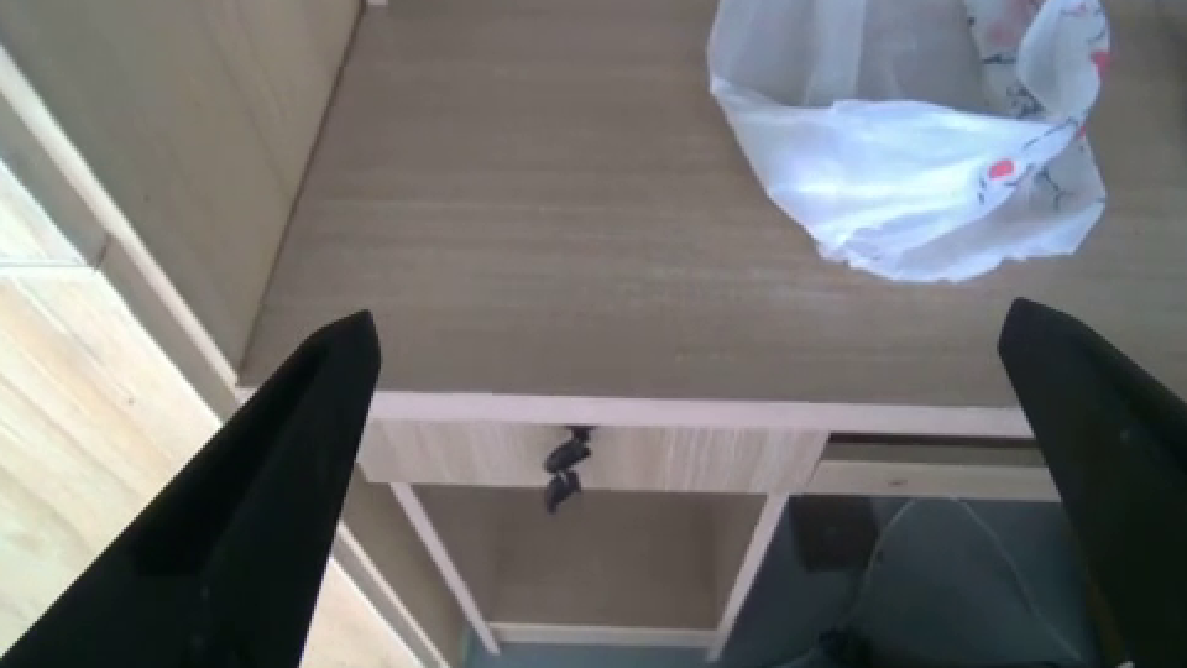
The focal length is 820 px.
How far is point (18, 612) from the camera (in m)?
0.756
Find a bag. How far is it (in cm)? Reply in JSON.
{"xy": [911, 35], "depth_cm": 56.8}
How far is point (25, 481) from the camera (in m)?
0.490
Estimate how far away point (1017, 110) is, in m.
0.488
